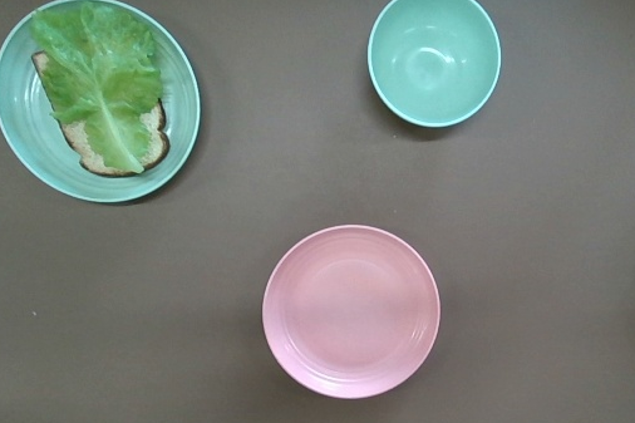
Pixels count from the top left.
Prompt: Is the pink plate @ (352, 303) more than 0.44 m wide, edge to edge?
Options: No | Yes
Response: No

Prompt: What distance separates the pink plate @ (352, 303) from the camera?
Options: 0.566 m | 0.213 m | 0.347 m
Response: 0.566 m

